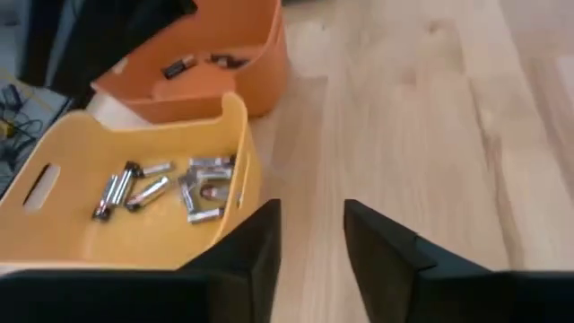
How far away along the pointing direction is the batteries at pixel <156, 189> from the gripper fingertips?
a) 8.9 centimeters
b) 16.6 centimeters
Answer: b
Operator question: is the batteries at pixel <156, 189> to the gripper's left in this view?
a) No
b) Yes
Answer: b
